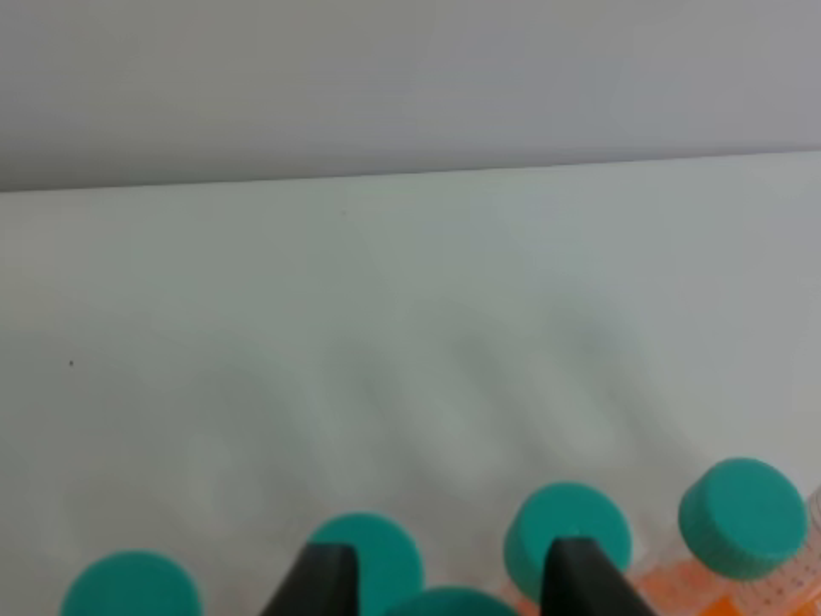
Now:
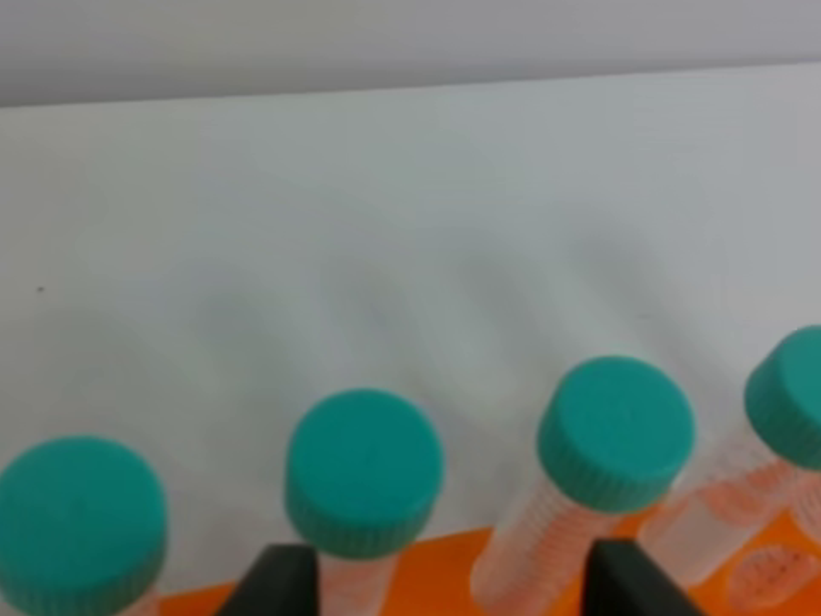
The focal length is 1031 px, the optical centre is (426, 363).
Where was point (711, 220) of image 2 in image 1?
[679, 306]
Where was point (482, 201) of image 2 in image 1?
[472, 286]
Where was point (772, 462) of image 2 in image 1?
[701, 567]
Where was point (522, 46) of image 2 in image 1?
[512, 142]
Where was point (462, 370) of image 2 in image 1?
[449, 445]
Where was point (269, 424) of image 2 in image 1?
[277, 494]
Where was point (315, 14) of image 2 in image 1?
[326, 116]
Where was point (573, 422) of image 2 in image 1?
[532, 541]
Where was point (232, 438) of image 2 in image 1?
[243, 506]
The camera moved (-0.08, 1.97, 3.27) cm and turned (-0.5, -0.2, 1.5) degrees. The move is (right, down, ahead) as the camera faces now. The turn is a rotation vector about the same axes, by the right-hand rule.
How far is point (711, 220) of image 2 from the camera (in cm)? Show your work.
In image 1: (679, 306)
Lens distortion: small
With the camera's turn undone = (679, 306) rotated by (0.5, 0.2, -1.5) degrees = (681, 290)
Parallax in y = 290 − 220 = 70 px
Pixels from centre = 290 − 363 = -73 px
Depth = (focal length × move down − pixels from centre × move ahead) ÷ parallax = (1031 × 1.97 − (-73) × 3.27) ÷ 70 = (2031.07 − (-238.71)) ÷ 70 = 2269.78 ÷ 70 = 32.4 cm
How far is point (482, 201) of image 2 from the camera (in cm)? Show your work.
In image 1: (472, 286)
Lens distortion: small
With the camera's turn undone = (472, 286) rotated by (0.5, 0.2, -1.5) degrees = (473, 276)
Parallax in y = 276 − 201 = 75 px
Pixels from centre = 276 − 363 = -87 px
Depth = (focal length × move down − pixels from centre × move ahead) ÷ parallax = (1031 × 1.97 − (-87) × 3.27) ÷ 75 = (2031.07 − (-284.49)) ÷ 75 = 2315.56 ÷ 75 = 30.9 cm
